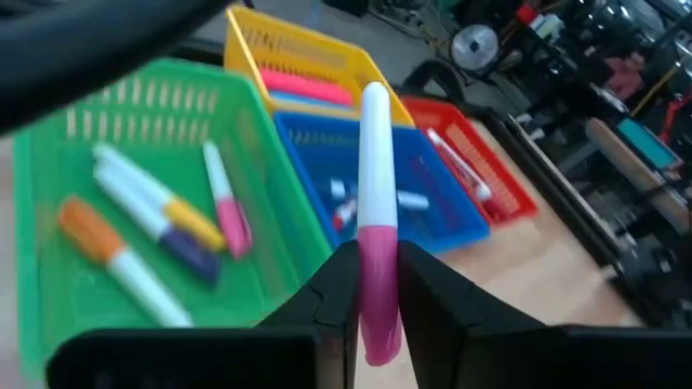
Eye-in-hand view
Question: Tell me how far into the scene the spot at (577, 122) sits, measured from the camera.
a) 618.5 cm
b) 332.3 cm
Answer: b

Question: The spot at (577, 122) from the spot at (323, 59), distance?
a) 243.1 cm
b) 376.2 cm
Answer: b

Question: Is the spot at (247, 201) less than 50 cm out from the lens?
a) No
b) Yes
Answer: b

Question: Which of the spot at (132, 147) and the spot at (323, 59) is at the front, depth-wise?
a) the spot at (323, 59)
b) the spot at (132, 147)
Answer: b

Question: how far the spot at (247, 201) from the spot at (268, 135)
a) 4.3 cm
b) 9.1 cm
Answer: a

